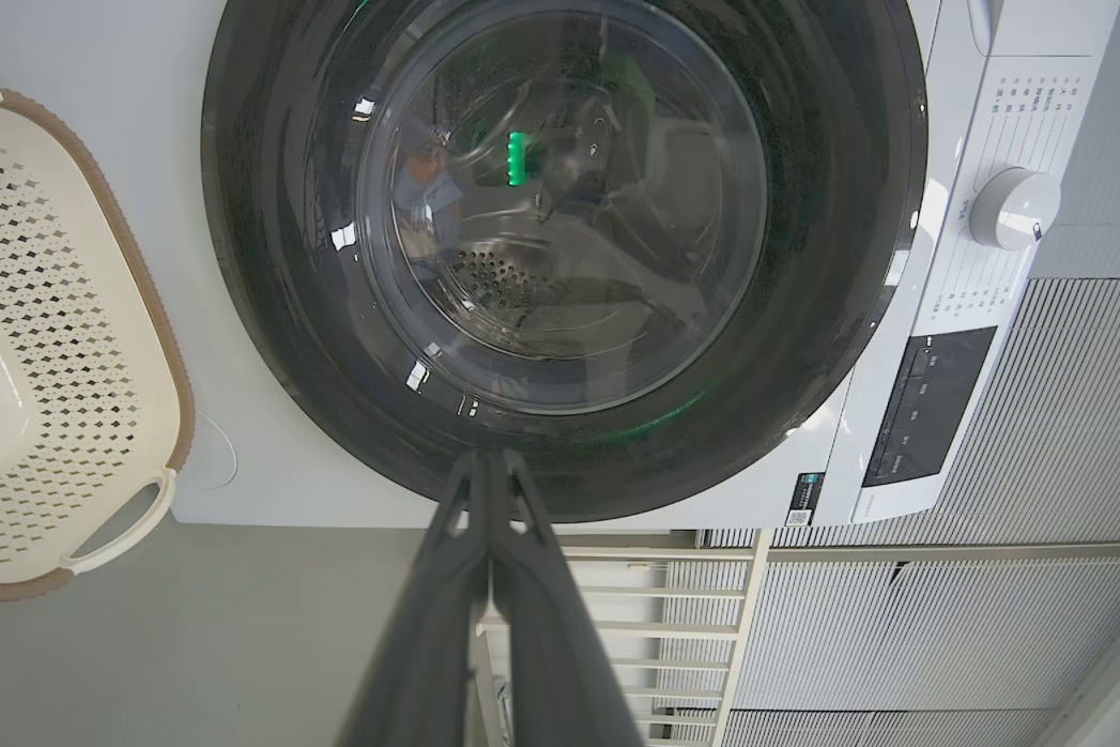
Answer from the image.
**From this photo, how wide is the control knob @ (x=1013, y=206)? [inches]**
Looks like 2.1 in.

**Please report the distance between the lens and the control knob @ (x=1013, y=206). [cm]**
It's about 32.8 cm away.

